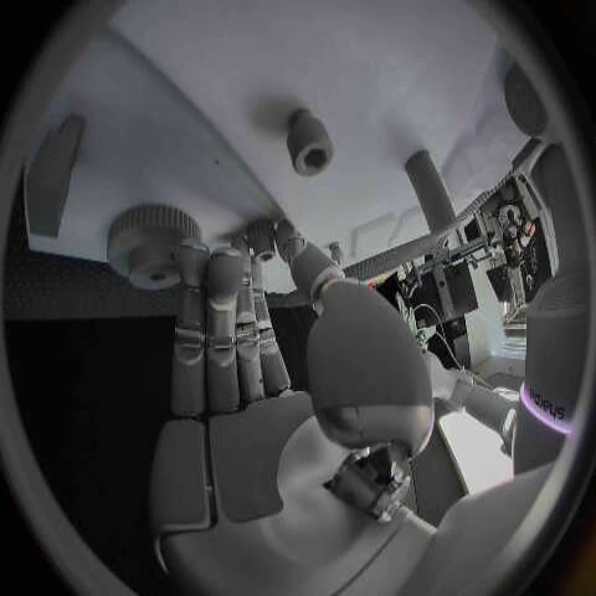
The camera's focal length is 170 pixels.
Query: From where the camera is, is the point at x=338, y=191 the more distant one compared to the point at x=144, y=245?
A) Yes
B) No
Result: A
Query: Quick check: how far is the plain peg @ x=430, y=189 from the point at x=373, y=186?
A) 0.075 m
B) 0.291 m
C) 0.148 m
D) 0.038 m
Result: D
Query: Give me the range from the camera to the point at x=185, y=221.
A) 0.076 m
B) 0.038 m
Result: A
